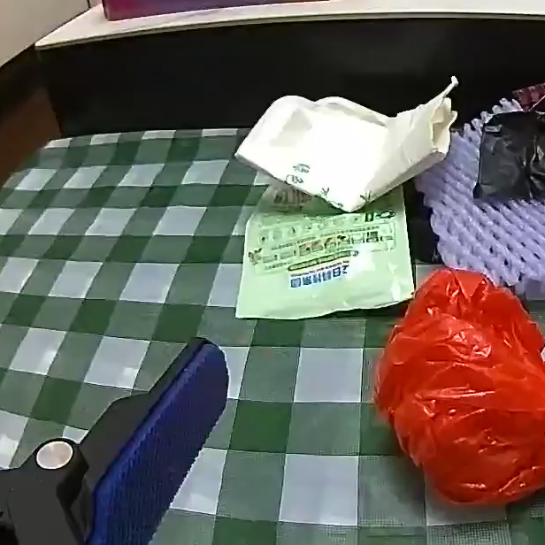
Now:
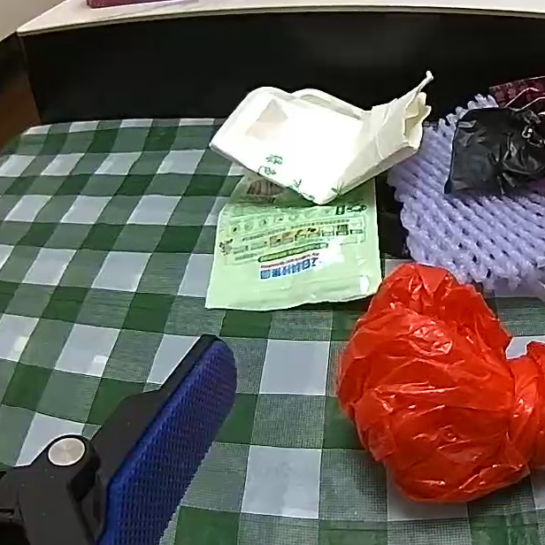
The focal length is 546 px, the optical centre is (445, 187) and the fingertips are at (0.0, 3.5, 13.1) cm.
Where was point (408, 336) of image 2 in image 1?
[446, 341]
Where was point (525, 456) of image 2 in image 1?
out of view
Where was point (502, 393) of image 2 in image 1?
[540, 395]
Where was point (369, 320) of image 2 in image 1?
[407, 326]
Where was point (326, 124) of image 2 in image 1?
[352, 131]
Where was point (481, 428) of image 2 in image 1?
[520, 430]
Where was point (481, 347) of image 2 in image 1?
[519, 349]
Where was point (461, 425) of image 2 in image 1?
[500, 427]
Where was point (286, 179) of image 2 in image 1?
[313, 187]
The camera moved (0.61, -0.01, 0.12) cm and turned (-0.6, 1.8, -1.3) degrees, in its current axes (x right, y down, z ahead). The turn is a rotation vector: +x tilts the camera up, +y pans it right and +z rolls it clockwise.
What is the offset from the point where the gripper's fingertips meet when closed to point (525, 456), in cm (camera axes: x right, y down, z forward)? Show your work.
In image 1: out of view, so can't triangulate
Estimated depth ≈ 17.9 cm
Right of the camera ≈ 2.9 cm
Down from the camera ≈ 9.7 cm
Offset = (right, down, depth) - fingertips = (2.9, 9.7, 17.9) - (0.0, 3.5, 13.1) = (2.9, 6.2, 4.8) cm
Between the fingers? no
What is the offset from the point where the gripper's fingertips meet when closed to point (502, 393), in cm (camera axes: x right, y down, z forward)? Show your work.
In image 1: (540, 395)
Lens distortion: too large to triangulate
Estimated depth ≈ 18.0 cm
Right of the camera ≈ 2.0 cm
Down from the camera ≈ 7.2 cm
Offset = (right, down, depth) - fingertips = (2.0, 7.2, 18.0) - (0.0, 3.5, 13.1) = (2.0, 3.7, 4.9) cm
Between the fingers? no
